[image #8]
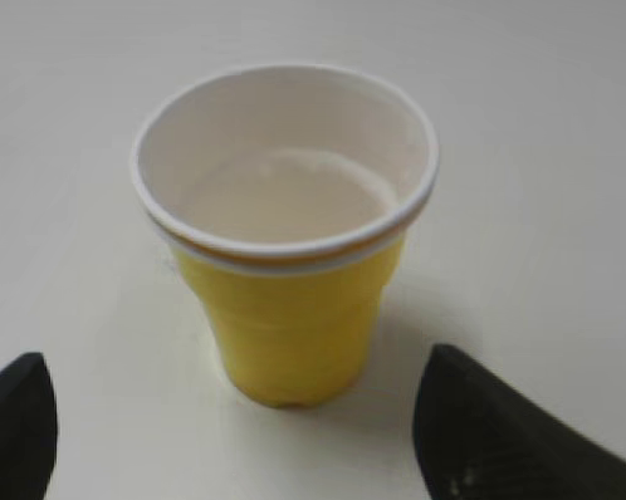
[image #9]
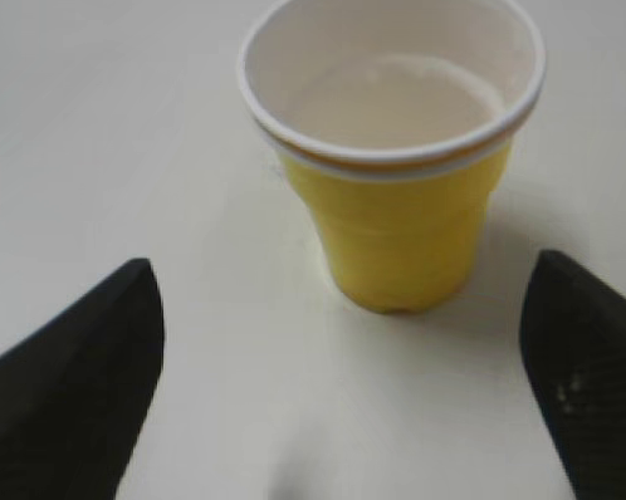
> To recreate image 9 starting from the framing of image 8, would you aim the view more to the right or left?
Left.
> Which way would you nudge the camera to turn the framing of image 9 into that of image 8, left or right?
Right.
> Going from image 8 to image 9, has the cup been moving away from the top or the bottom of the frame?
The bottom.
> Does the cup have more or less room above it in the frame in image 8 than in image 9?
More.
